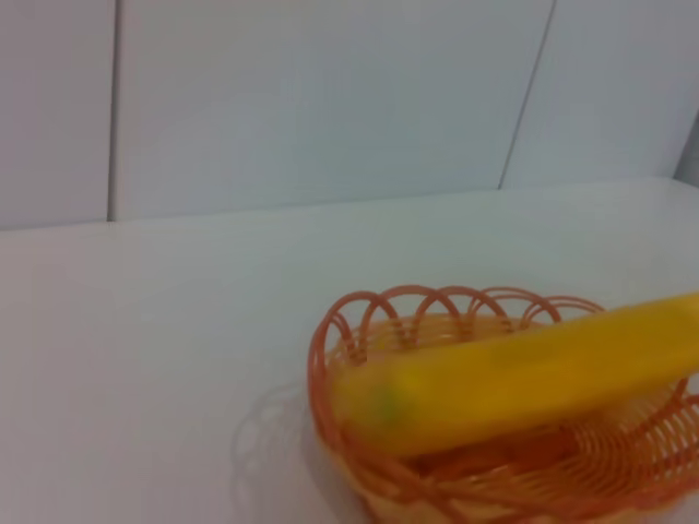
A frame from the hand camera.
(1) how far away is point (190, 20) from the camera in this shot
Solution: 15.4 inches or so.
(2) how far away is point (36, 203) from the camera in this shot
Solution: 15.3 inches or so.
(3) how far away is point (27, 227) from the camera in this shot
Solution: 15.6 inches or so.
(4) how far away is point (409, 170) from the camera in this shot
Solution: 22.4 inches or so.
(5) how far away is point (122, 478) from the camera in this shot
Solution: 9.2 inches or so.
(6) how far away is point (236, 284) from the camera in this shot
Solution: 15.1 inches or so.
